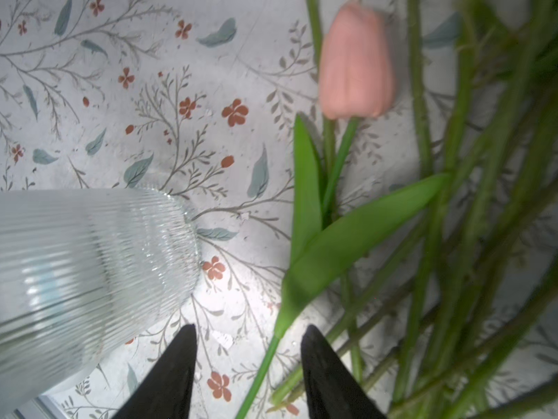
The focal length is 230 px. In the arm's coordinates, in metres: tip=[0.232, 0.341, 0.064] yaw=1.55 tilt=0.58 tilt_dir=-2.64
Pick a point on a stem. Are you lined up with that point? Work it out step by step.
Stem: pixel (274, 342)
Where the gripper would land: (274, 293)
Offset right in the picture ~ 0.001 m
Offset up in the picture ~ -0.026 m
Picture right, in the arm's axes = (cos(yaw), sin(yaw)) = (cos(1.55), sin(1.55)) = (0.021, 1.000)
Picture up, in the arm's axes = (-sin(yaw), cos(yaw)) = (-1.000, 0.021)
Move = offset right * picture right + offset up * picture up = 0.001 * (0.021, 1.000) + (-0.026) * (-1.000, 0.021) = (0.026, 0.000) m
Target = tip + move = (0.232, 0.341) + (0.026, 0.000) = (0.258, 0.341) m
Distance to move = sqrt(0.026**2 + 0.000**2) = 0.026 m
Lined up (within 0.02 m)? 0.026 >= 0.02, so no
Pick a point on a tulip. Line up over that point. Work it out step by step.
Tulip: pixel (356, 85)
Where the gripper would land: (274, 293)
Offset right in the picture ~ 0.044 m
Offset up in the picture ~ 0.099 m
Picture right, in the arm's axes = (cos(yaw), sin(yaw)) = (cos(1.55), sin(1.55)) = (0.021, 1.000)
Picture up, in the arm's axes = (-sin(yaw), cos(yaw)) = (-1.000, 0.021)
Move = offset right * picture right + offset up * picture up = 0.044 * (0.021, 1.000) + 0.099 * (-1.000, 0.021) = (-0.098, 0.046) m
Target = tip + move = (0.232, 0.341) + (-0.098, 0.046) = (0.134, 0.387) m
Distance to move = sqrt((-0.098)**2 + 0.046**2) = 0.108 m
Lined up already (within 0.02 m)? 0.108 >= 0.02, so no
